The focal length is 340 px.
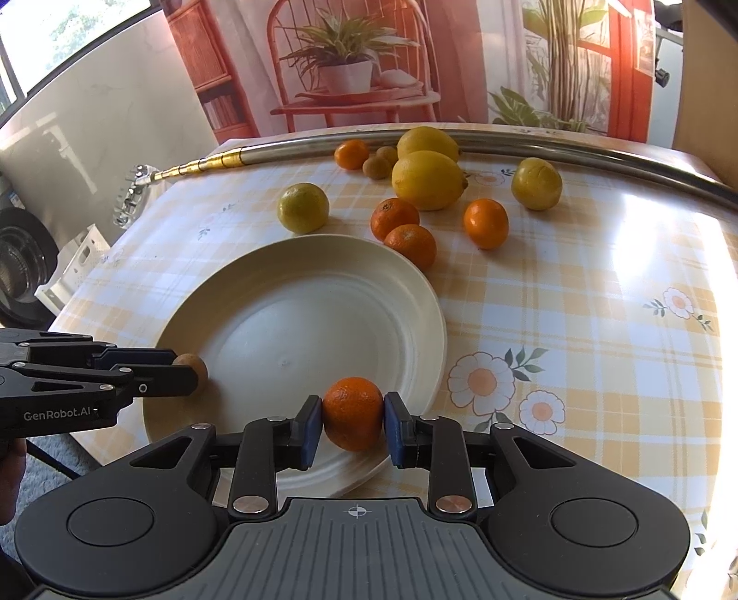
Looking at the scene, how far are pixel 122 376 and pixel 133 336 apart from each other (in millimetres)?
171

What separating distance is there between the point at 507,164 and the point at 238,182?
349mm

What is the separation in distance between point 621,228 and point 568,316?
0.131m

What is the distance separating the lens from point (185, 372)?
0.185 meters

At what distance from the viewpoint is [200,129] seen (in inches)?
43.85

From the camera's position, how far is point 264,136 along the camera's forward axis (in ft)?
2.975

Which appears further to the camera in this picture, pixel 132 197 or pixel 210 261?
pixel 132 197

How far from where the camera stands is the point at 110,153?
3.258ft

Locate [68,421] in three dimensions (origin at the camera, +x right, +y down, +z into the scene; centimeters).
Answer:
(-12.2, 4.2, 10.5)

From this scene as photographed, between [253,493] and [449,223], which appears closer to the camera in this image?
[253,493]

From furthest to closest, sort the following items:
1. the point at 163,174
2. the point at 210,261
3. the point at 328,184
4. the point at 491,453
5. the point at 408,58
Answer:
the point at 408,58 > the point at 163,174 > the point at 328,184 > the point at 210,261 > the point at 491,453

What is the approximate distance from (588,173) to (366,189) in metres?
0.253

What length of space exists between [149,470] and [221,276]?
0.219m

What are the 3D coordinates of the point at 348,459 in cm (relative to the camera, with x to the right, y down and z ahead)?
(-0.3, 6.8, 16.5)

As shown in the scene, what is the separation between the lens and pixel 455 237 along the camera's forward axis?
0.268 m

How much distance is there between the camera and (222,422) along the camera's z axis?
203 mm

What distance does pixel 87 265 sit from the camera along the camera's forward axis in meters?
0.931

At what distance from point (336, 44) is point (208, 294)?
28.85 inches

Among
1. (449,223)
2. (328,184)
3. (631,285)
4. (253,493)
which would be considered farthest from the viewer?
(328,184)

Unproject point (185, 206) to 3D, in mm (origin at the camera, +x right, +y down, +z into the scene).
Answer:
(-243, -169, 437)

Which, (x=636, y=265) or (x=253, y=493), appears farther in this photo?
(x=636, y=265)

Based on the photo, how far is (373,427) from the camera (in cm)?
12.8

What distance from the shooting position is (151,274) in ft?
1.121
